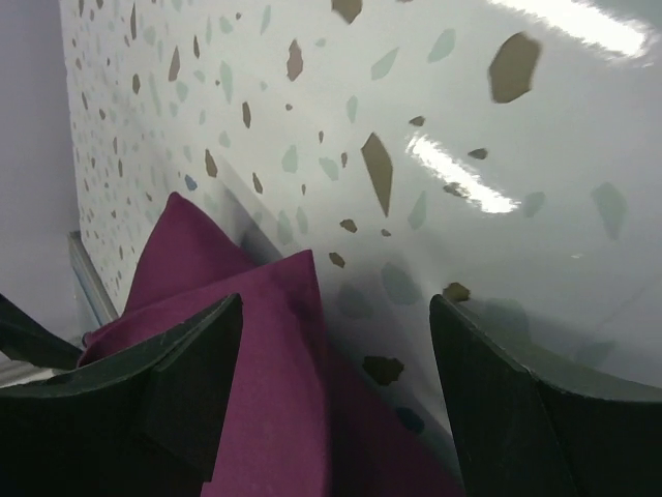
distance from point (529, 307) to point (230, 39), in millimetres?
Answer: 200 millimetres
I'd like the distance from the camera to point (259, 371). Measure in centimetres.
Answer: 18.2 centimetres
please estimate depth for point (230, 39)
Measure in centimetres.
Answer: 21.9 centimetres
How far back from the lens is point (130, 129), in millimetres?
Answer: 364 millimetres
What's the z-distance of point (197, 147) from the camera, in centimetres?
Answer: 27.7 centimetres
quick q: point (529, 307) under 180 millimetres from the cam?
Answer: yes
